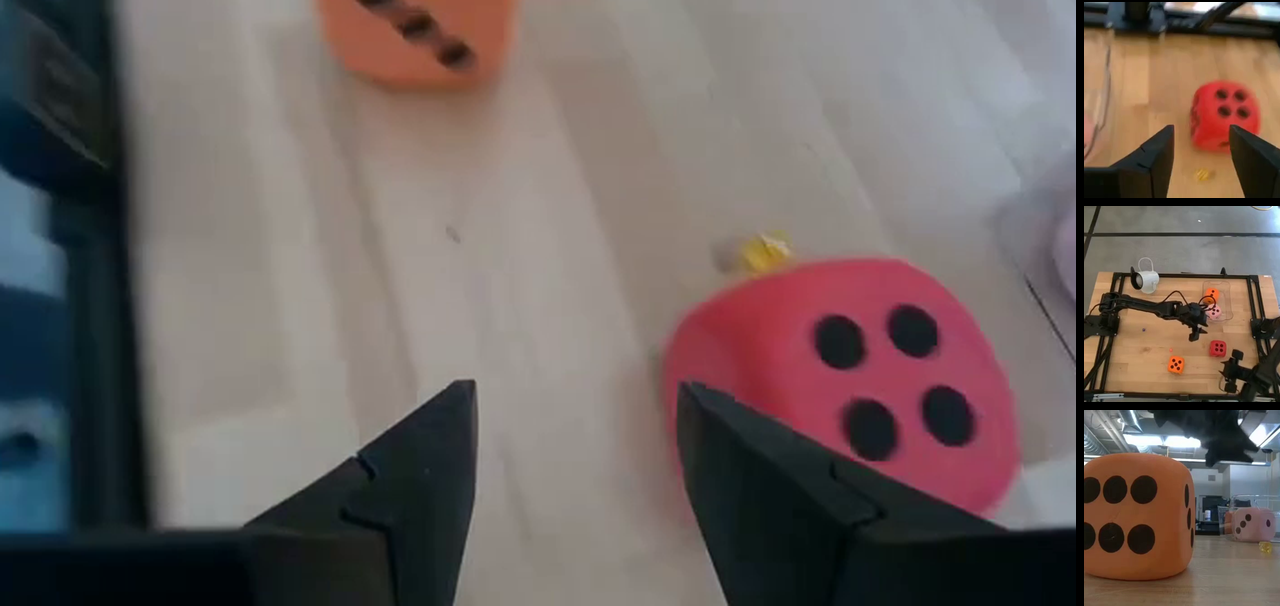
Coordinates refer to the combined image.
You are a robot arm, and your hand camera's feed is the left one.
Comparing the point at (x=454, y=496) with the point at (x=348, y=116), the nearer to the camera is the point at (x=454, y=496).
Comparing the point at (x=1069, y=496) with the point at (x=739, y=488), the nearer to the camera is the point at (x=739, y=488).
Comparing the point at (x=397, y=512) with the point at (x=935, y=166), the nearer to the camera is the point at (x=397, y=512).
